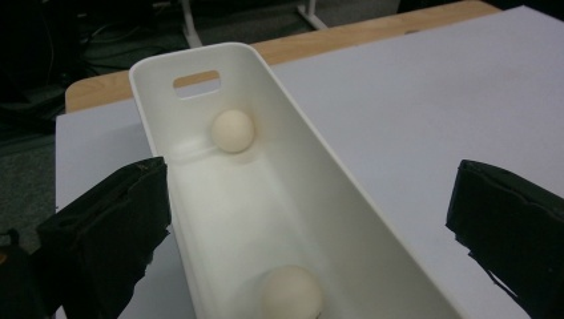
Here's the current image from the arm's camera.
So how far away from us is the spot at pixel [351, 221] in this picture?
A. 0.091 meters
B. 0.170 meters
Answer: B
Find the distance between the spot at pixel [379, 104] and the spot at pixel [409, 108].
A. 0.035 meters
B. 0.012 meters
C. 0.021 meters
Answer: A
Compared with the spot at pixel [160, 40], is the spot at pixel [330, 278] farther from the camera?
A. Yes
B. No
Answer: B
